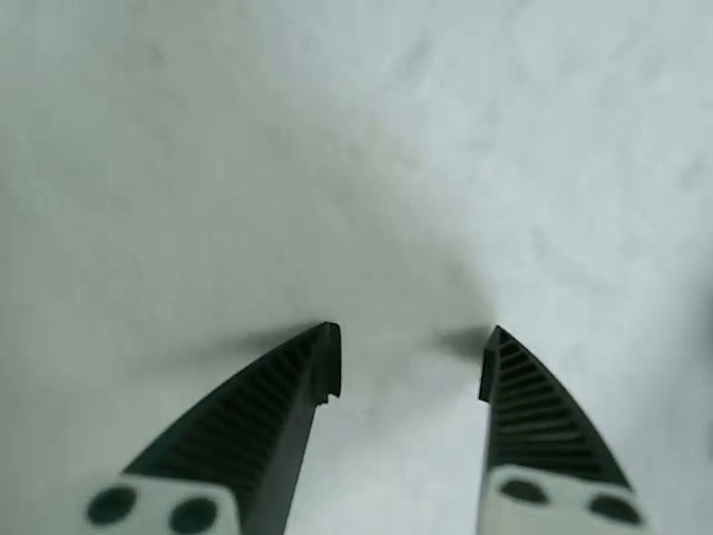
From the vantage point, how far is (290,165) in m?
0.112

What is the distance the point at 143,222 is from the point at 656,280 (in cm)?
12.1

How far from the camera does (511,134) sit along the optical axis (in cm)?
11.4

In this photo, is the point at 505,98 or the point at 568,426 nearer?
the point at 568,426

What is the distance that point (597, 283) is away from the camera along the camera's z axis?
0.121 metres

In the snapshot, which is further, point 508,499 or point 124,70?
point 124,70

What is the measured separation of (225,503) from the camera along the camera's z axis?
73 mm

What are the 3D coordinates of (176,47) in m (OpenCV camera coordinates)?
(-0.041, -0.047, 0.108)

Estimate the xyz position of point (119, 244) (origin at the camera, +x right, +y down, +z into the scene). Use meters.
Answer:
(-0.055, -0.005, 0.113)

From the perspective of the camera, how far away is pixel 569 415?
0.092 m

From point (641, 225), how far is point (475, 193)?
0.041 m

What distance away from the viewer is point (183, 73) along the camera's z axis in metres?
0.109

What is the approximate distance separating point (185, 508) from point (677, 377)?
0.117 meters

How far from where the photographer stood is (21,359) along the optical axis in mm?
115

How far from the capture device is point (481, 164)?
0.115 meters

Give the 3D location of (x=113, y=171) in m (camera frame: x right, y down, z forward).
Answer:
(-0.056, -0.021, 0.110)

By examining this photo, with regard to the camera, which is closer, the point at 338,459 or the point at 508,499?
the point at 508,499

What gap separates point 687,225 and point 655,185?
1.3 centimetres

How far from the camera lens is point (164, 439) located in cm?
8.7

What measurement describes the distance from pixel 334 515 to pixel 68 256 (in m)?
0.088

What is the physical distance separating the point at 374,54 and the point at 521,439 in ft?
0.274
